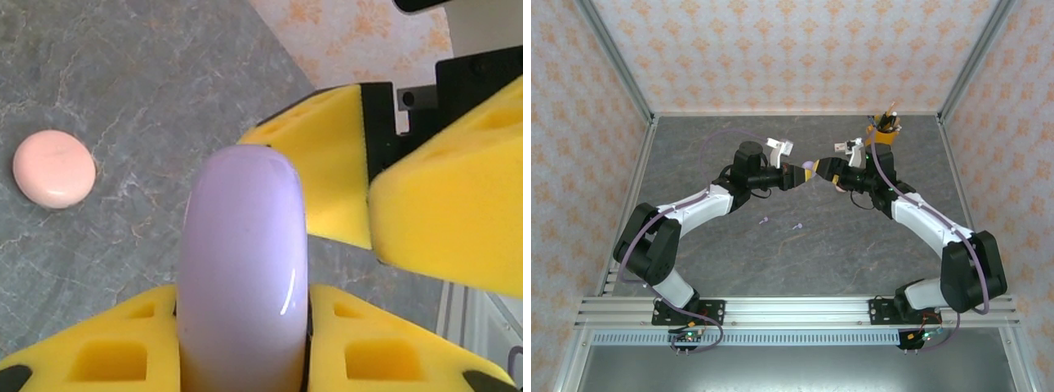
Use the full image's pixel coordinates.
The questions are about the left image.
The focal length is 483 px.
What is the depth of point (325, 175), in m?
0.156
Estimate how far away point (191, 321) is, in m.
0.067
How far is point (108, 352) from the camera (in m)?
0.071
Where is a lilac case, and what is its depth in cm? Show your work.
Pixel: (241, 270)
Endpoints: (176, 286), (309, 286)
Apparent span = 309 - 176 = 133 px
True span ≈ 1.9 cm
Depth = focal length * true span / apparent span = 483 * 1.9 / 133 = 6.9 cm
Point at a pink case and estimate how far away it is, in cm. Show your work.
Pixel: (54, 169)
Endpoints: (24, 140), (83, 199)
Apparent span = sqrt((83 - 24)^2 + (199 - 140)^2) = 83 px
True span ≈ 4.9 cm
Depth = focal length * true span / apparent span = 483 * 4.9 / 83 = 28.5 cm
